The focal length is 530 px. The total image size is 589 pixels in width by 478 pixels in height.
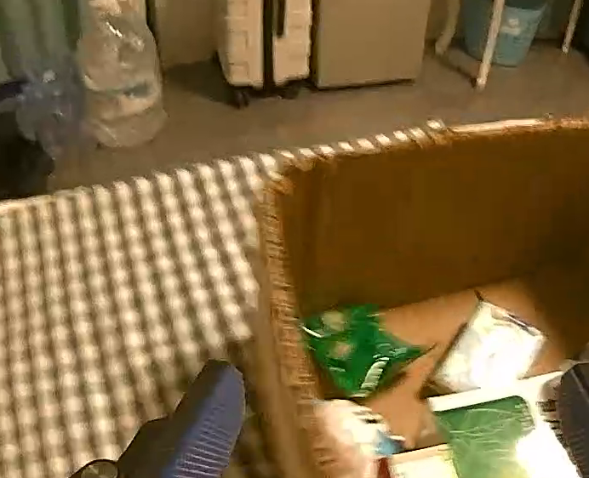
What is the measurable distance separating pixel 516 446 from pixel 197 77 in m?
1.79

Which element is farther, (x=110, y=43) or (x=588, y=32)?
(x=588, y=32)

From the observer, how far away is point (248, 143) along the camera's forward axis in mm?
1530

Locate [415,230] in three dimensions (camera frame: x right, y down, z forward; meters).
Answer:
(0.071, -0.005, 0.303)

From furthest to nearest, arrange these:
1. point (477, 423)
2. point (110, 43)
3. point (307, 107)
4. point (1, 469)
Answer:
point (307, 107) → point (110, 43) → point (1, 469) → point (477, 423)

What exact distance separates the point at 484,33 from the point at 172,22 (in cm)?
115.6

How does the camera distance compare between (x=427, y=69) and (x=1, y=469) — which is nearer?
(x=1, y=469)

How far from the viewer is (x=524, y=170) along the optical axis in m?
0.29

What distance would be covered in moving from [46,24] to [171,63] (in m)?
0.53

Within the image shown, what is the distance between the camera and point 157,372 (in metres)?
0.34

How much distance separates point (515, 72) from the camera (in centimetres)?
184.9

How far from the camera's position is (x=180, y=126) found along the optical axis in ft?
5.23

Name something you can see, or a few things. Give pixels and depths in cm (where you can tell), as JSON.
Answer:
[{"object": "open cardboard box", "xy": [284, 298]}, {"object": "checked cloth", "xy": [97, 264], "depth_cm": 39.9}, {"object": "green-and-white carton", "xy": [514, 468], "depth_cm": 20.2}, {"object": "green packet", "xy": [357, 344], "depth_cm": 30.4}, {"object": "white packet", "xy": [488, 344], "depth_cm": 30.5}]

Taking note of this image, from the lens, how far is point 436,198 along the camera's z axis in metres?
0.29

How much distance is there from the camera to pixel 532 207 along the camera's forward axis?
31.3cm

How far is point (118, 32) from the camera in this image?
1.31 m

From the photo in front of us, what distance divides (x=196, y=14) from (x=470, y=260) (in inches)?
68.30

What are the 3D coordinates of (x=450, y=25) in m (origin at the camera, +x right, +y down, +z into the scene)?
(0.583, -0.841, 1.858)
